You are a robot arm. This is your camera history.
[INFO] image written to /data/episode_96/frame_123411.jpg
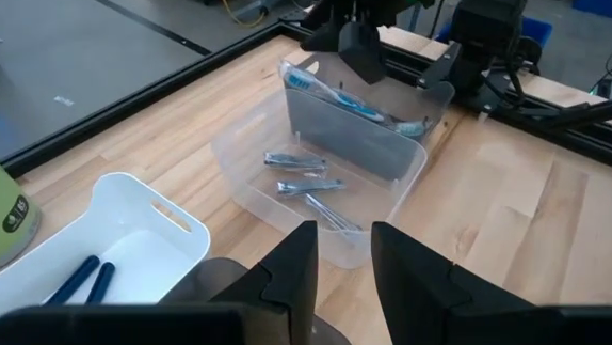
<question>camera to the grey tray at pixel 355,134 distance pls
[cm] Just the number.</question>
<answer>41.6</answer>
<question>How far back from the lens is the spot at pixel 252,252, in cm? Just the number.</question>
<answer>36.3</answer>
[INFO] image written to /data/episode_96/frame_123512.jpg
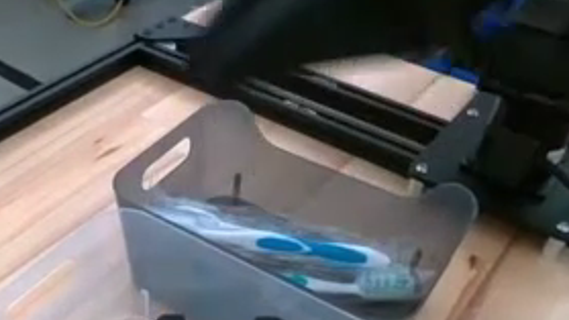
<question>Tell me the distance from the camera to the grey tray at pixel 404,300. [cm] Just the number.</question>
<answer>43.0</answer>
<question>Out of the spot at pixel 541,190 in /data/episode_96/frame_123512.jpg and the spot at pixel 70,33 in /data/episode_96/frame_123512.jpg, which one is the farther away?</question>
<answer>spot at pixel 70,33 in /data/episode_96/frame_123512.jpg</answer>
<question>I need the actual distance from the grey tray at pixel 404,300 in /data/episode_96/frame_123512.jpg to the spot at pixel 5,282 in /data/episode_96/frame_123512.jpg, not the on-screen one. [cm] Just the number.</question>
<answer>26.5</answer>
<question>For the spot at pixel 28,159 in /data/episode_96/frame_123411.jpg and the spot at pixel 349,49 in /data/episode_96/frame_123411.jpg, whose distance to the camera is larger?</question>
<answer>spot at pixel 28,159 in /data/episode_96/frame_123411.jpg</answer>
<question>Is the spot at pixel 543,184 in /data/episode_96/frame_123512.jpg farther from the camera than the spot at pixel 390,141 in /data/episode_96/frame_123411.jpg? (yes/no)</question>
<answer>Yes.</answer>
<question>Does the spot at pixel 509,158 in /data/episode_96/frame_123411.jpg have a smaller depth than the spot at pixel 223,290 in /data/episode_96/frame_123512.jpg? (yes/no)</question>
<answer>No.</answer>
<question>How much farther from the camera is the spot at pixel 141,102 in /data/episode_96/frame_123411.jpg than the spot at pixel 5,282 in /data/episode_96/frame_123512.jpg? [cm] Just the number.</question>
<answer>9.7</answer>
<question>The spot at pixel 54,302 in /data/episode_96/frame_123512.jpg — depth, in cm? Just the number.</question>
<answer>41.4</answer>
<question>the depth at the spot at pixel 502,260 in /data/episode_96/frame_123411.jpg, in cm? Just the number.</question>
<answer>36.3</answer>
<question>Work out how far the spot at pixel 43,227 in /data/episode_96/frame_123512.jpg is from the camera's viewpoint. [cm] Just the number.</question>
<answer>47.2</answer>
